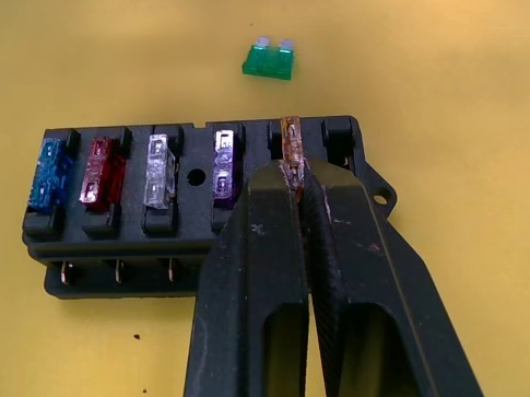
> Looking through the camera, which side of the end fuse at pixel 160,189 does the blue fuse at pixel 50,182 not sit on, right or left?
Right
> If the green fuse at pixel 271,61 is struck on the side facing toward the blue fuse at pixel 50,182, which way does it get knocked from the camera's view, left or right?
Right
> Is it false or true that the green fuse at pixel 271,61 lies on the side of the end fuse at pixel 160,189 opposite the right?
False
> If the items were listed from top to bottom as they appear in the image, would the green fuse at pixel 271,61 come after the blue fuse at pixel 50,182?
No
